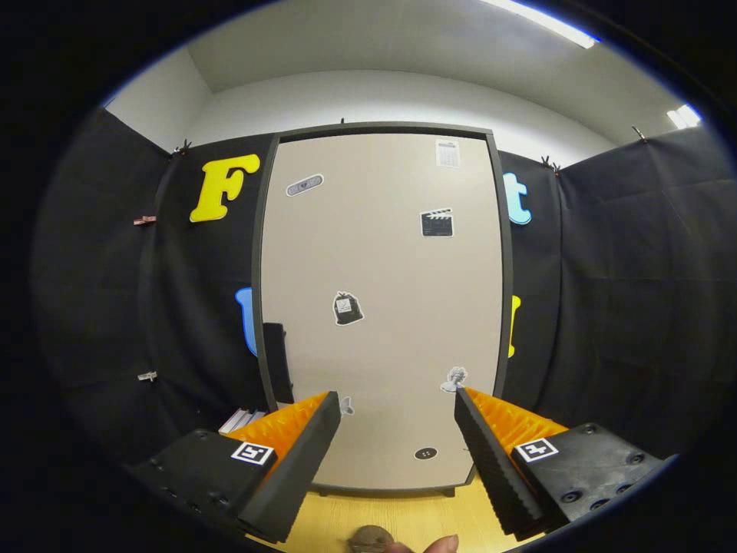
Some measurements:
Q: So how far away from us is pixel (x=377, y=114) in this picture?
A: 93cm
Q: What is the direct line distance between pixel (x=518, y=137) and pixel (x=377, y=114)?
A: 77cm
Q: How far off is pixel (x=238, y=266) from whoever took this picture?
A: 82cm
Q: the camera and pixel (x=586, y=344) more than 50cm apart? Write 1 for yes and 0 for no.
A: 1
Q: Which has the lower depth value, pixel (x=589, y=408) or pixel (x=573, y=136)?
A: pixel (x=589, y=408)
